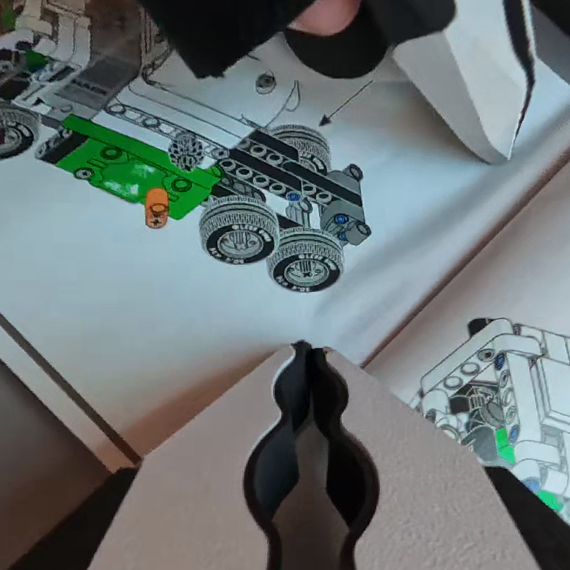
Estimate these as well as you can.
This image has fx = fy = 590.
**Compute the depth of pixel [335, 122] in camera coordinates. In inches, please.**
Maybe 7.1 in.

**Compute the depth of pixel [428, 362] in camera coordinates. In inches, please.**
Maybe 5.4 in.

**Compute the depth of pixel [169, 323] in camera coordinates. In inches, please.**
Maybe 6.1 in.

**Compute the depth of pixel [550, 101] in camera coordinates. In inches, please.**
Maybe 7.5 in.

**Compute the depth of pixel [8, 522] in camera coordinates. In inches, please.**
Maybe 5.4 in.

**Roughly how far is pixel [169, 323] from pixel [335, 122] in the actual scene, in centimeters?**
7.4 cm

